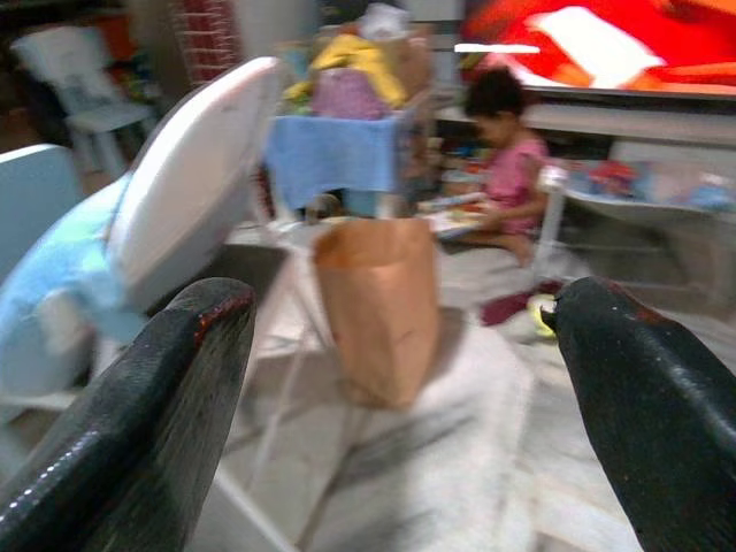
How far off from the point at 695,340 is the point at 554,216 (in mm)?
1207

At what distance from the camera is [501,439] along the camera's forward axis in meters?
0.938

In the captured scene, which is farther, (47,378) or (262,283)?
(262,283)

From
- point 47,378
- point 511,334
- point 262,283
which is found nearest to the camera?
point 47,378

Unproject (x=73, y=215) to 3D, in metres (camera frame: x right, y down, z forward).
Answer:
(-0.304, -0.057, 0.480)

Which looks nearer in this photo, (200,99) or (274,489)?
(200,99)

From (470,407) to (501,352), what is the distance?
0.189 metres

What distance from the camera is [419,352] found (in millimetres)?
1006

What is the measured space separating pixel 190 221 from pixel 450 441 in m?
0.678

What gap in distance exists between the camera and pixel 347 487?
88.5 cm

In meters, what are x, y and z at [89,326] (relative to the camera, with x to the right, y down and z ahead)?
(-0.277, 0.055, 0.463)

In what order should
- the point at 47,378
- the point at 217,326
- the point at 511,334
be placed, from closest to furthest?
the point at 217,326
the point at 47,378
the point at 511,334

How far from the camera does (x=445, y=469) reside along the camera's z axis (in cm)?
89.8

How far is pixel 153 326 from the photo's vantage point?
0.075 meters

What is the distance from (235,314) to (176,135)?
1.288ft

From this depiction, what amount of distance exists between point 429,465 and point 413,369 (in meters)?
0.192

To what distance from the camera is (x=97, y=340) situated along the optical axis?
492mm

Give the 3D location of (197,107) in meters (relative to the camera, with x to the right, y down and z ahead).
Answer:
(-0.162, -0.156, 0.443)

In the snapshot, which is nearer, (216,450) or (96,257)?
(216,450)

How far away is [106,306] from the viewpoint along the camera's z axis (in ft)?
1.416

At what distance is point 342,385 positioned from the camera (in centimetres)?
108.2

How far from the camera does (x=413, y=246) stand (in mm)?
1034

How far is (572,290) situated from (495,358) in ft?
3.514
